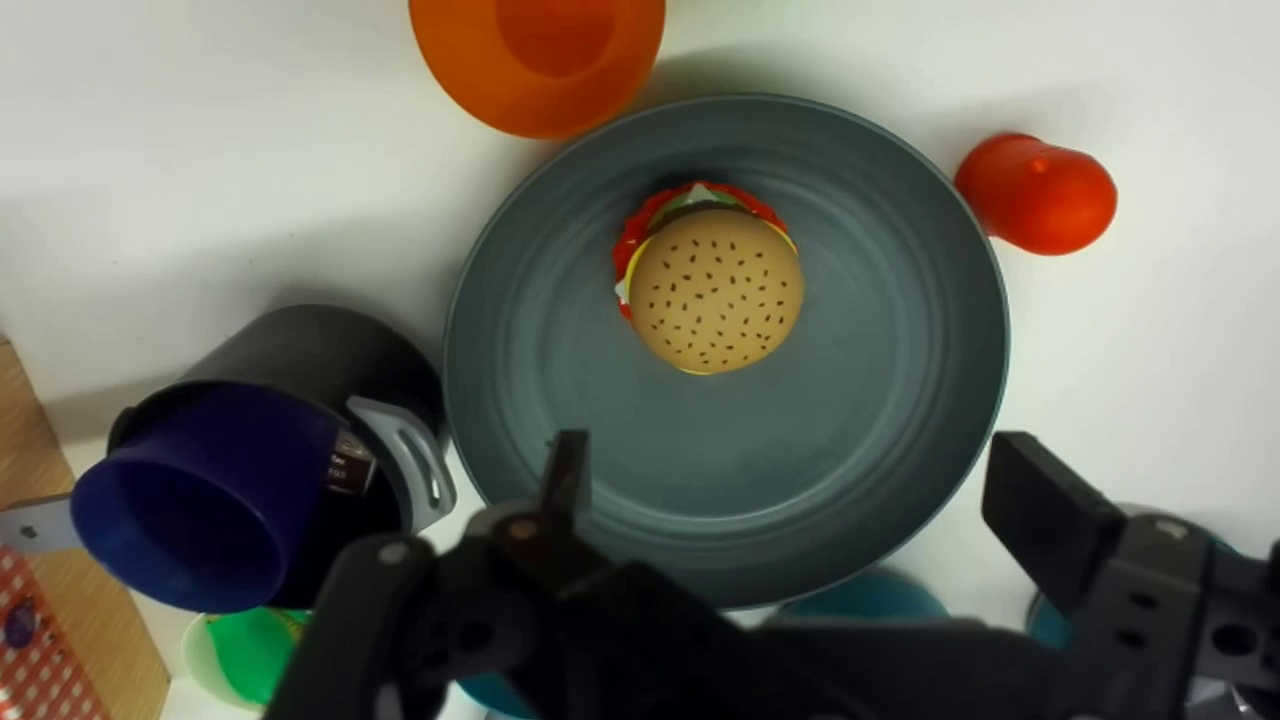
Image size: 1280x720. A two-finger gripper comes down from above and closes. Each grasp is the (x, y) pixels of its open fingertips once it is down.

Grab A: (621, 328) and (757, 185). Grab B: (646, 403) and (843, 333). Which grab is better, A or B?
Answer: A

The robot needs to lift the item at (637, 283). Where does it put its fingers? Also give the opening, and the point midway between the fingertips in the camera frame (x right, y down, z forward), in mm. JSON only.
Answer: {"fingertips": [[606, 310], [814, 233]], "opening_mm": 90, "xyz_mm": [27, -37, 299]}

